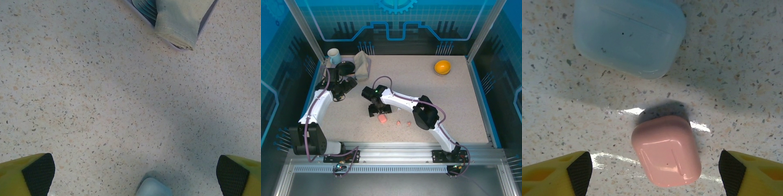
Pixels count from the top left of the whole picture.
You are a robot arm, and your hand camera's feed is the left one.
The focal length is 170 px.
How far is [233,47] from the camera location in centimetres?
34.5

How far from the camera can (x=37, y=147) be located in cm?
20.6

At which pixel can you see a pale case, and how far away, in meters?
(154, 192), 0.253 meters

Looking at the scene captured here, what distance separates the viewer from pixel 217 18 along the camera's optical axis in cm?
32.4

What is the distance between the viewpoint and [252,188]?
68 millimetres

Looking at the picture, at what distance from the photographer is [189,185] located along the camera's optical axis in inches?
12.11

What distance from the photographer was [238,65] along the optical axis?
354 mm

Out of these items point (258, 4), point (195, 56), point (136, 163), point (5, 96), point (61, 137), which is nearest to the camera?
point (5, 96)

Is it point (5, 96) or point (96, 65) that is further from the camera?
point (96, 65)

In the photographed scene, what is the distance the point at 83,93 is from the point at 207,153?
0.260m

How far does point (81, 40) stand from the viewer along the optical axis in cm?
22.3

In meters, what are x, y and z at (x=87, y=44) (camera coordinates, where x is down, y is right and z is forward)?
(-0.071, -0.058, 0.226)

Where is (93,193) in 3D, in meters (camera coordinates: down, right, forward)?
(0.133, -0.052, 0.235)

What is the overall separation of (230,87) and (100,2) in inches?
11.48

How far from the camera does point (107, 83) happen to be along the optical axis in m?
0.239

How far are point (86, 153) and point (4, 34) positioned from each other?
6.74 inches

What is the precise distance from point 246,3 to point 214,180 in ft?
1.240

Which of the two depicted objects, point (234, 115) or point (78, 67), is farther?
point (234, 115)
